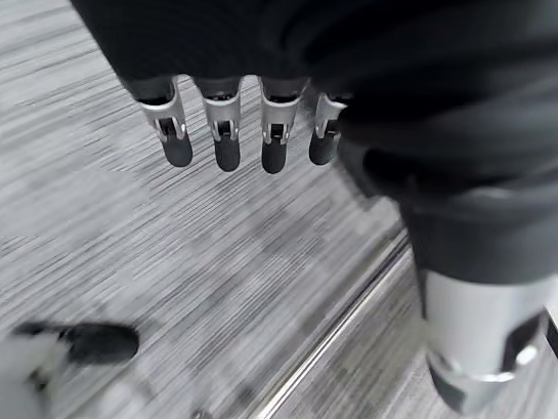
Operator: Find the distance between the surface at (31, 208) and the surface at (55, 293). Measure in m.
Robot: ~0.14 m
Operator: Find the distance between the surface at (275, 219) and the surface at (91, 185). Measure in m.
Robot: ~0.36 m
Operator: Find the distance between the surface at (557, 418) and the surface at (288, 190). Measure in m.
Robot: ~1.19 m
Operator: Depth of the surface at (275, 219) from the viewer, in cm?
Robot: The surface at (275, 219) sits about 71 cm away.
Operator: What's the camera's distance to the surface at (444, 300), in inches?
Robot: I'd estimate 3 in.
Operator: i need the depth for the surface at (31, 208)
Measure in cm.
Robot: About 52 cm.
